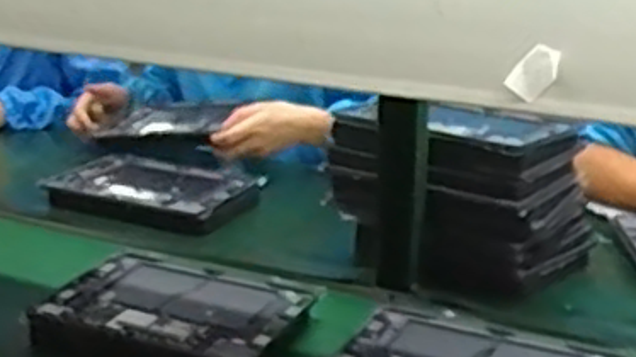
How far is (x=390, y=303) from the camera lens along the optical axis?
1.032 meters

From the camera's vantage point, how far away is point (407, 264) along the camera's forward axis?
42.63 inches

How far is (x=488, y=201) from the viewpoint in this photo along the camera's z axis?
3.406ft

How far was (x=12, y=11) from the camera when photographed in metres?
0.339

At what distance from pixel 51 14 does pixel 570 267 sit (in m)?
0.926

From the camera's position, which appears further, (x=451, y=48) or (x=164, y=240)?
(x=164, y=240)

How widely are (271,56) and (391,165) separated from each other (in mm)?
769

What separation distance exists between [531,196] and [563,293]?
5.41 inches

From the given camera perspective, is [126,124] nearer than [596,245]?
No

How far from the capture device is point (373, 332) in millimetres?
967

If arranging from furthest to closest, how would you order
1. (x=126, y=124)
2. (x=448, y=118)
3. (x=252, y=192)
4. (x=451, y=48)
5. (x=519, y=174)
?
(x=126, y=124), (x=252, y=192), (x=448, y=118), (x=519, y=174), (x=451, y=48)

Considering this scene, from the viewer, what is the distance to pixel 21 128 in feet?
5.411

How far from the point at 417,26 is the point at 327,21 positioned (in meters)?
0.029

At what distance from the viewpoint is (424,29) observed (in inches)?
10.98

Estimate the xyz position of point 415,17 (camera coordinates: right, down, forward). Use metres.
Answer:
(0.029, -0.047, 0.280)

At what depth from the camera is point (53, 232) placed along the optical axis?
125.4 centimetres

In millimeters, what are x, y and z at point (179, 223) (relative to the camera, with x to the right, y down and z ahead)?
(-176, 56, 1240)

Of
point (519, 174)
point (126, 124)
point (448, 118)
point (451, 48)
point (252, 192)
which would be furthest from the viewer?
point (126, 124)

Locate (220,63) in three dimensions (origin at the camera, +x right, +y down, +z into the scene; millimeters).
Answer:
(-31, -37, 308)

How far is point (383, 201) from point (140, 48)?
0.775m

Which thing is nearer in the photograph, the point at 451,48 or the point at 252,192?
the point at 451,48

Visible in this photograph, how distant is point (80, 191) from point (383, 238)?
0.454m

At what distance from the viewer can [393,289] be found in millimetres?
1077
